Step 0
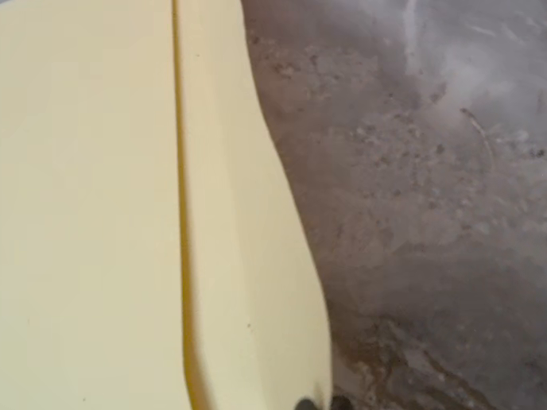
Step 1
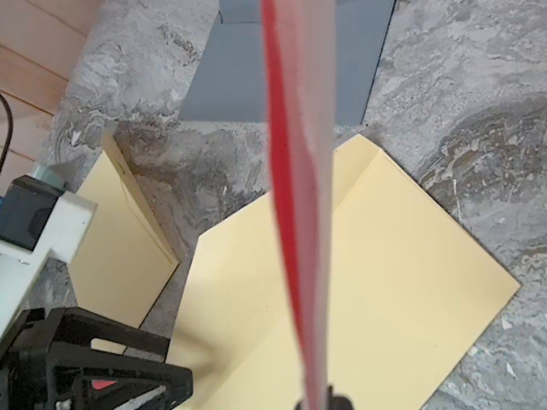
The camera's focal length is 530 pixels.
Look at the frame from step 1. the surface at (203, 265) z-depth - 0.412 meters
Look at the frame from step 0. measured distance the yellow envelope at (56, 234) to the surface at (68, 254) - 0.007 meters
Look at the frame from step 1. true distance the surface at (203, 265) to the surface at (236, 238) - 0.036 meters
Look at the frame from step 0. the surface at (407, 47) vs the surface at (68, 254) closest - the surface at (407, 47)
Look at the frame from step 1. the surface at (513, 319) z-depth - 0.238 meters
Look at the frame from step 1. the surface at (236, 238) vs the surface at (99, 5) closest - the surface at (236, 238)
